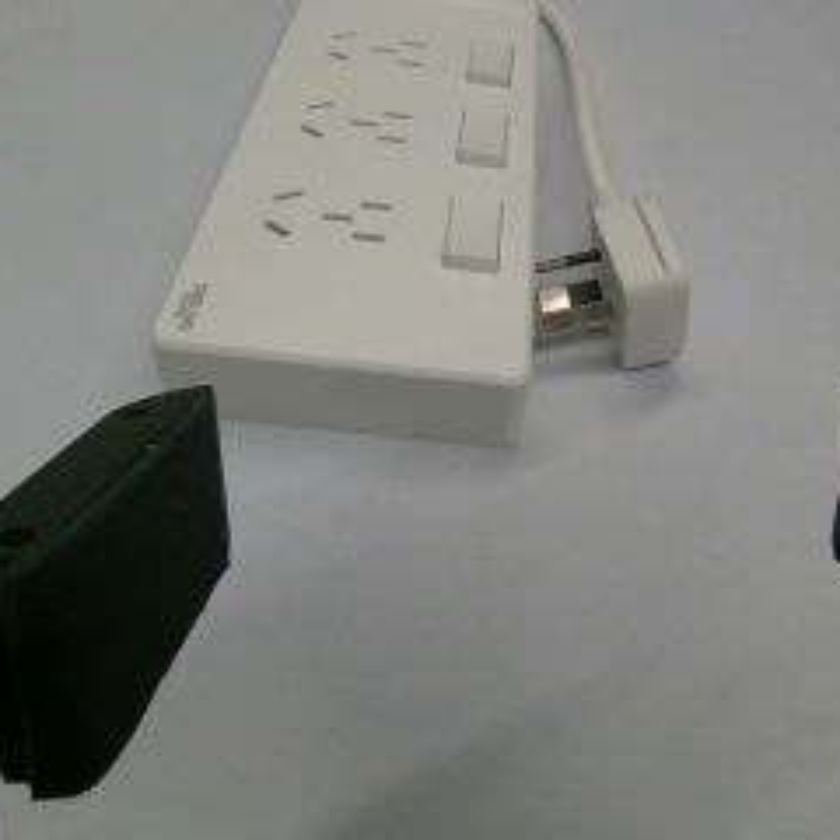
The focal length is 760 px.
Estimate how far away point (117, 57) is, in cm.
27.7
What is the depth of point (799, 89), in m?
0.301
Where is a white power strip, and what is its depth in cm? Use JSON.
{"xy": [344, 316], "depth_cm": 17.6}
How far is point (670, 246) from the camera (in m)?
0.182
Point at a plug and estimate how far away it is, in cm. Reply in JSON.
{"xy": [628, 302], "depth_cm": 18.0}
